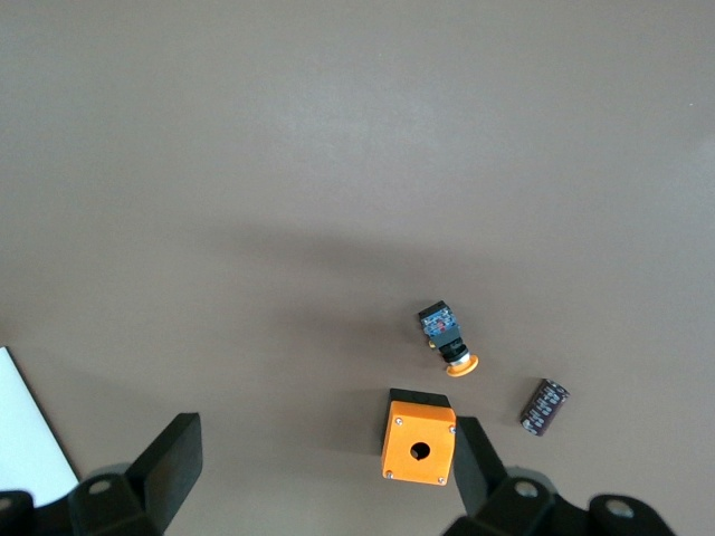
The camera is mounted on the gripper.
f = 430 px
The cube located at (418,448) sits 14.0 in from the gripper's fingertips.
